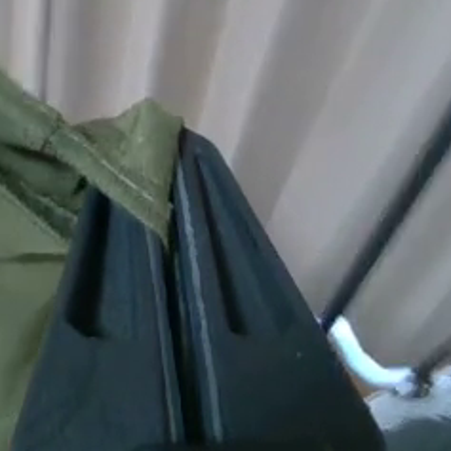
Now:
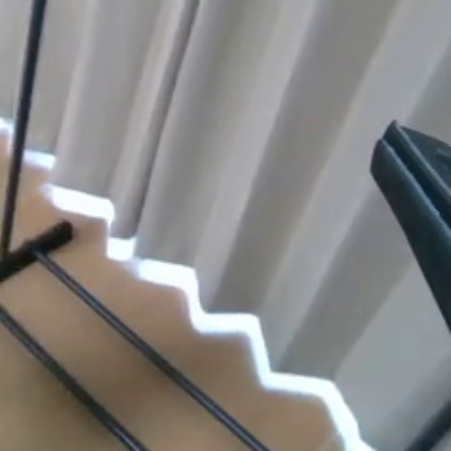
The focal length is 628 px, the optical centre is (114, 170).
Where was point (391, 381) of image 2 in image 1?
[297, 263]
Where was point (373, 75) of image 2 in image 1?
out of view
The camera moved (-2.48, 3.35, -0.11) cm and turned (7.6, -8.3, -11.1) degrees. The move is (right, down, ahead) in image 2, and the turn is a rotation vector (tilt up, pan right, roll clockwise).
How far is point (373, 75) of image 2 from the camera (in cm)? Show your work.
In image 1: out of view, so can't triangulate
Depth by eye ~ 83.8 cm
